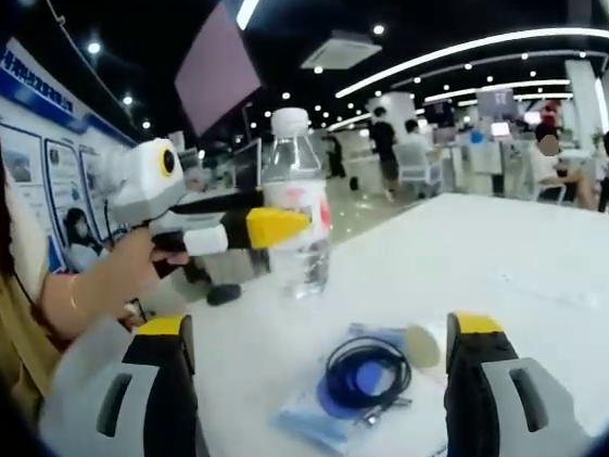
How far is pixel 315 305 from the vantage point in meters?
0.46

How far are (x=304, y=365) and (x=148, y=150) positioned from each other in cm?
34.5

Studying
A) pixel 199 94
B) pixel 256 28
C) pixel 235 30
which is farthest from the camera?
pixel 256 28

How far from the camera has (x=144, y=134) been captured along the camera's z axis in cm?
356.6

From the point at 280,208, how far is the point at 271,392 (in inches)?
10.67

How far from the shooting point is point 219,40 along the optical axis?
0.49 meters

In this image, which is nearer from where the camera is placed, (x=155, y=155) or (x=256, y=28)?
(x=155, y=155)

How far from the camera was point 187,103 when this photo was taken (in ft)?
2.75

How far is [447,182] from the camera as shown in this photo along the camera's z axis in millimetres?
2882

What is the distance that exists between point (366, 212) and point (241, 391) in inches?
143.47

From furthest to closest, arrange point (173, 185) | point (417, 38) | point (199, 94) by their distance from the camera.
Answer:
point (417, 38)
point (199, 94)
point (173, 185)

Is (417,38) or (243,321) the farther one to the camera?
(417,38)

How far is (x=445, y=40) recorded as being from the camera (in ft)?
7.34

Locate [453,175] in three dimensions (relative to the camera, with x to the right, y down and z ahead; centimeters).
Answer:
(225.8, -79.3, 291.3)

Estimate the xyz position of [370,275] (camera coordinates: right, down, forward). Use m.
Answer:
(0.155, 0.111, 0.520)

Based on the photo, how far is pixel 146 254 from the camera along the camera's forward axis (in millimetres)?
171

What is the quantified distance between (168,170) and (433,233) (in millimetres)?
686

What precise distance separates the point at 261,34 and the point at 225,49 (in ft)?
8.19

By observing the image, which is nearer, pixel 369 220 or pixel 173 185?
pixel 173 185

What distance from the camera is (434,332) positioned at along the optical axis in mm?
232

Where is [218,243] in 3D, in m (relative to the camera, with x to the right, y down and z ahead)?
(-0.062, 0.011, 0.159)

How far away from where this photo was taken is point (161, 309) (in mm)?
547

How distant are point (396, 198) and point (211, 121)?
318.5cm
